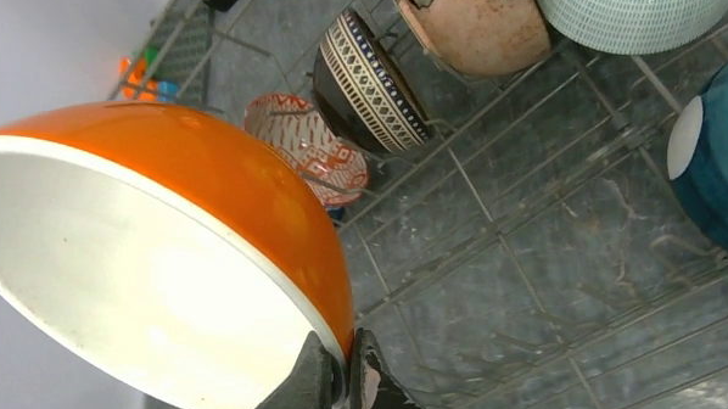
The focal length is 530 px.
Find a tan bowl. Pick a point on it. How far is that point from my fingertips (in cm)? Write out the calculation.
Where the fingertips would meet: pixel (343, 334), depth ≈ 14.9 cm
Tan bowl: pixel (472, 17), depth ≈ 30.4 cm
Ahead = object depth − fingertip depth = 30.4 − 14.9 = 15.5 cm
Right of the fingertips ≈ 7.3 cm
Down from the fingertips ≈ -16.4 cm
Total distance = √(ahead² + right² + down²) = √(15.5² + 7.3² + (-16.4)²) = 23.7 cm
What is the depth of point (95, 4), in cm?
65.9
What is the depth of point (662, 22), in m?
0.28
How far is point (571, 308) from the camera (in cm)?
39.6
